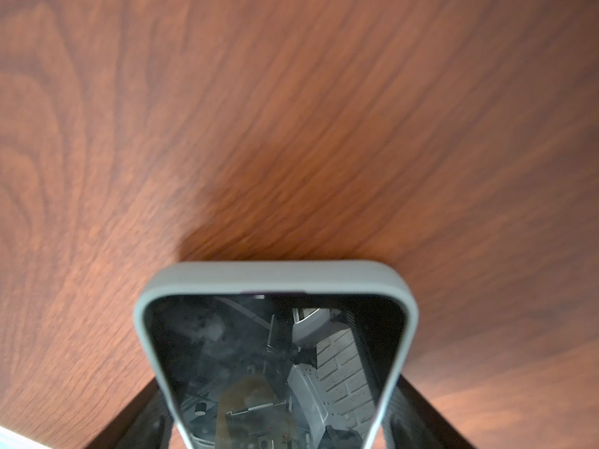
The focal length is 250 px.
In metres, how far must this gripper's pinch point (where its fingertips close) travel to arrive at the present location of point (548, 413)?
0.105

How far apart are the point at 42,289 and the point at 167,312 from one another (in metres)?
0.066

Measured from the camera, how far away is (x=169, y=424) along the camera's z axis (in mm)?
79

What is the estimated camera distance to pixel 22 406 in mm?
133

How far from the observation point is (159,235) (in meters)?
0.072

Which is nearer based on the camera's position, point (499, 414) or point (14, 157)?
point (14, 157)

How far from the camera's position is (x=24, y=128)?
59 millimetres

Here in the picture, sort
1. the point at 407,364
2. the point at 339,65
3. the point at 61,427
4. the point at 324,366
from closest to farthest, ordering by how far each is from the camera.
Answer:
the point at 339,65
the point at 324,366
the point at 407,364
the point at 61,427

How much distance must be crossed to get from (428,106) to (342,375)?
0.068 meters

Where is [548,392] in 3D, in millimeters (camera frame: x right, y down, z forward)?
(89, 57, 97)

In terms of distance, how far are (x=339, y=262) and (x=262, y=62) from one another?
4.8 cm

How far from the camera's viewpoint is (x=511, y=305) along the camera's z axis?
0.077m

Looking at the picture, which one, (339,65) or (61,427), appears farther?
(61,427)

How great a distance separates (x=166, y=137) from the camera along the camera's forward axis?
0.194ft

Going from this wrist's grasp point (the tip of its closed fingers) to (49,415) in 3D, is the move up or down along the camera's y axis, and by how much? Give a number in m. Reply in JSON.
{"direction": "down", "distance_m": 0.054}

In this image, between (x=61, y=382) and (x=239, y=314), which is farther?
(x=61, y=382)

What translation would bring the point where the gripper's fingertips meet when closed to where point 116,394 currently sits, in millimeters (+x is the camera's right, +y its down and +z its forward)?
(-86, 28, 26)

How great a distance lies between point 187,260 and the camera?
7.6cm

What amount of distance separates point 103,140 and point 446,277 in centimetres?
9.7

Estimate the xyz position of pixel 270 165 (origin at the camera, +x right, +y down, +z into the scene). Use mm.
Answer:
(-7, -13, 61)

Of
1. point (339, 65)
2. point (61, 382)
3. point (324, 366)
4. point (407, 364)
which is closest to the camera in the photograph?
point (339, 65)

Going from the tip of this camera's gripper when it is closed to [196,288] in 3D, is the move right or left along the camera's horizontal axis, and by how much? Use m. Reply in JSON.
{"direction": "left", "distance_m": 0.018}

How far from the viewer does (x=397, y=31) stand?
4.9cm

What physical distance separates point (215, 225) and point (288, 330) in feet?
0.111

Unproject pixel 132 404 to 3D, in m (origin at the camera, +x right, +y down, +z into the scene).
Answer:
(-0.047, 0.047, 0.066)

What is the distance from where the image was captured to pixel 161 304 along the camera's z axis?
0.061 meters

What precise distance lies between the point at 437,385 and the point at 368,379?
4.3 centimetres
